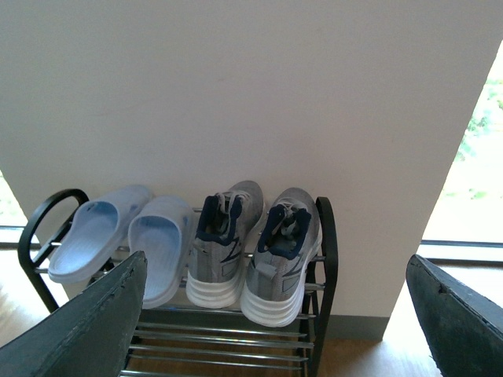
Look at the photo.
How much left-right adjustment before the fingers are lined up with the sneakers? A rough figure will do.
=> left: 0.05 metres
Compute the depth of the sneakers in camera coordinates. A rough figure will do.
=> 0.42 metres
